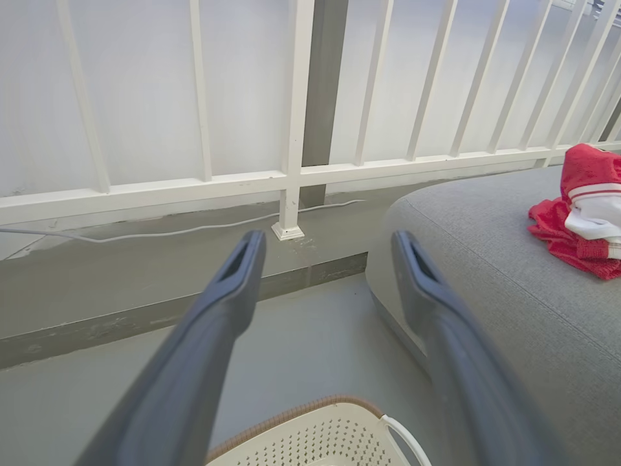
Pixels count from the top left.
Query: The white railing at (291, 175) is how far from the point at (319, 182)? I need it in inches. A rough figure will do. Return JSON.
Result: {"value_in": 3}
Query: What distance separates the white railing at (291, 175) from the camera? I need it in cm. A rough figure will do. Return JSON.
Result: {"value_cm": 75}
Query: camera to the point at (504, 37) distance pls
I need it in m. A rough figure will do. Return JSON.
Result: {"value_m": 0.95}
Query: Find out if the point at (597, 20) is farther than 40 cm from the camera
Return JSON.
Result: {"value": true}
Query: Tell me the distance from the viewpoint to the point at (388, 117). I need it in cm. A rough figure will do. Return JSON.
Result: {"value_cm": 102}
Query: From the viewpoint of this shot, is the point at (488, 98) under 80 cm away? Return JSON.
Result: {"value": false}
